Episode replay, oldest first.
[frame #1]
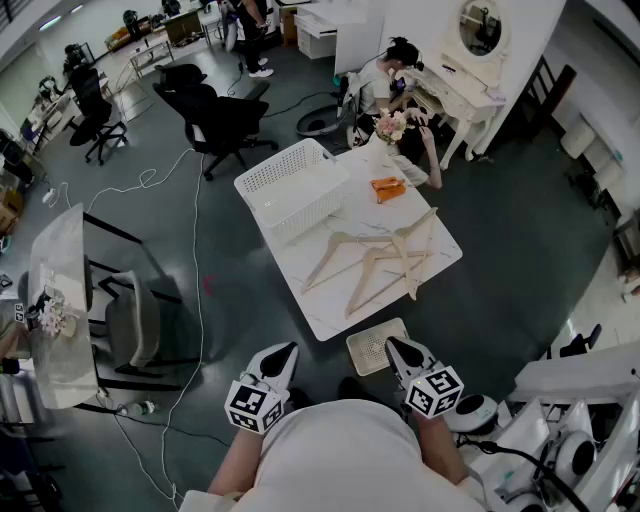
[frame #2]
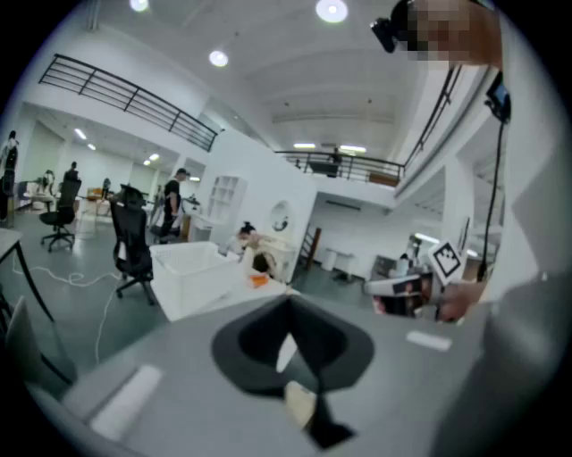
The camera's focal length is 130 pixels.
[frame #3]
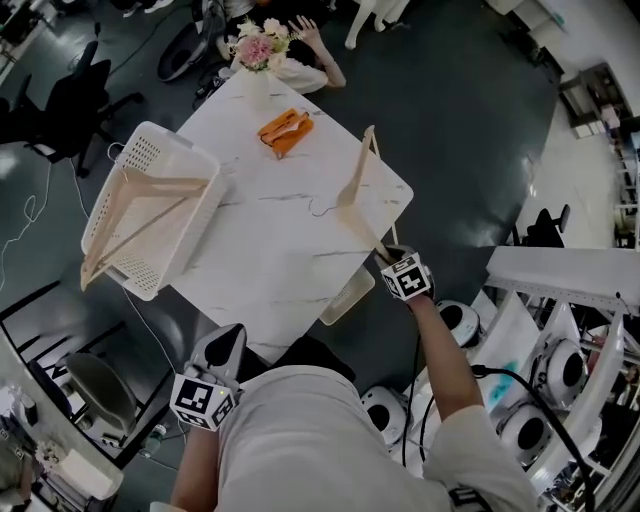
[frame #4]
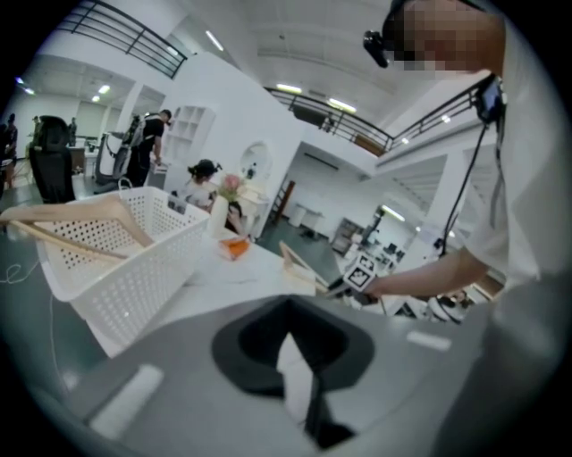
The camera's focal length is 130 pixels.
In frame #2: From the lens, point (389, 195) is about 2.94 m away.
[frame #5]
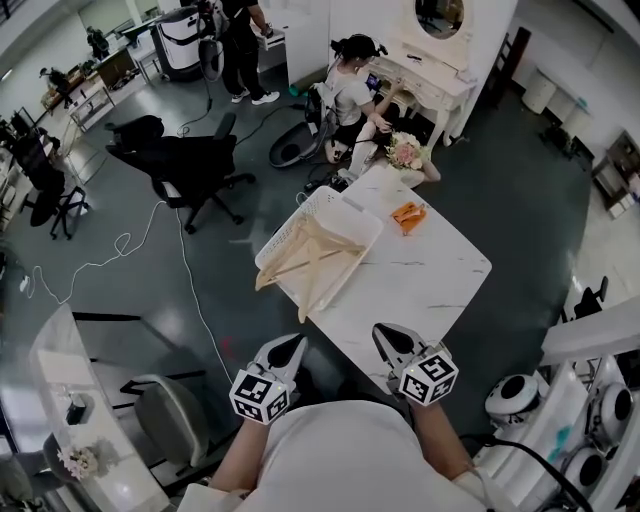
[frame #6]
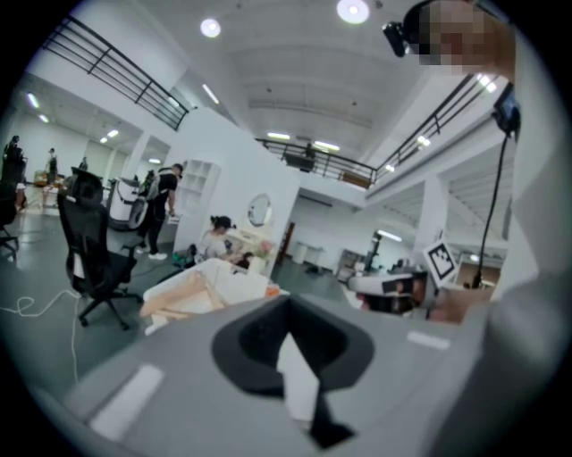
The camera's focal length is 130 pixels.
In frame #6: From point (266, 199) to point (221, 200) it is 0.96 m.
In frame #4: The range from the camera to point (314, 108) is 3.14 m.
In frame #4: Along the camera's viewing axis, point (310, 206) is 4.50 m out.
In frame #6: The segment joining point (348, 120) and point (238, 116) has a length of 4.71 m.
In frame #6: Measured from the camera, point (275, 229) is 2.36 m away.
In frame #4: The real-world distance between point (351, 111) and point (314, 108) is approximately 2.86 m.
